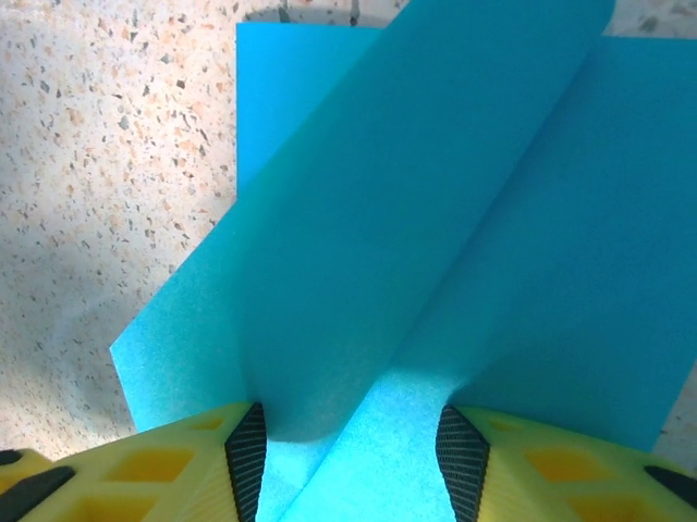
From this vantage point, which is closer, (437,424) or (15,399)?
(437,424)

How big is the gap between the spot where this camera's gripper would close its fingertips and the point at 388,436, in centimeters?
1.3

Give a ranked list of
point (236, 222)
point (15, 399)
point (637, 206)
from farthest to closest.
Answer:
point (15, 399)
point (236, 222)
point (637, 206)

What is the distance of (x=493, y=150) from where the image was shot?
67mm

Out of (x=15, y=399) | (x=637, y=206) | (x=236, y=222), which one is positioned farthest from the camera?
(x=15, y=399)

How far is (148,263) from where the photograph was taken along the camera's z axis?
0.133m

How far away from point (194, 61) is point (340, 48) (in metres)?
0.042

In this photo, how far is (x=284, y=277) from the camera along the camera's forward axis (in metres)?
0.092

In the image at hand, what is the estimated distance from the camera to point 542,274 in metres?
0.073

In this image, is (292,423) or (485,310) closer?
(485,310)

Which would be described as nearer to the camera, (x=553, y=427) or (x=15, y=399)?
(x=553, y=427)

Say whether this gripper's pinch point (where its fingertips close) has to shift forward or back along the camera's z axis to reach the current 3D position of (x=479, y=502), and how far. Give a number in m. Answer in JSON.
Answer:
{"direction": "back", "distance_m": 0.021}

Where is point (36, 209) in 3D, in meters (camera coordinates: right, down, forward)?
(-0.120, -0.022, 0.162)

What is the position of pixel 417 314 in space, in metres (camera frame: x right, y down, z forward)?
(0.013, 0.010, 0.085)

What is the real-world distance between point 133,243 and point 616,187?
129mm

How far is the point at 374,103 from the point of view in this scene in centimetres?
7.4

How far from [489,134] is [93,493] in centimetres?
7.7

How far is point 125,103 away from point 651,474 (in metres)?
0.141

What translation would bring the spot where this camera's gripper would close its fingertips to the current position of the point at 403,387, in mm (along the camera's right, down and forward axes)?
(11, -7, 2)

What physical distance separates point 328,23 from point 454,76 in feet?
0.097

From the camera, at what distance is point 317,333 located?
0.093 m

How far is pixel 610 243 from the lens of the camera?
0.218 ft

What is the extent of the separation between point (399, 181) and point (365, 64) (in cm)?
2.1

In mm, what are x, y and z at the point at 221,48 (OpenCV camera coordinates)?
(-29, -48, 94)

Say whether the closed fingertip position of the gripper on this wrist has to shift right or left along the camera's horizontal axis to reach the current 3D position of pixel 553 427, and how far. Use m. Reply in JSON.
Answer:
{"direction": "right", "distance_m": 0.035}

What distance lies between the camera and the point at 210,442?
0.233ft

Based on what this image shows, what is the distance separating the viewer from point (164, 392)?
0.116 meters
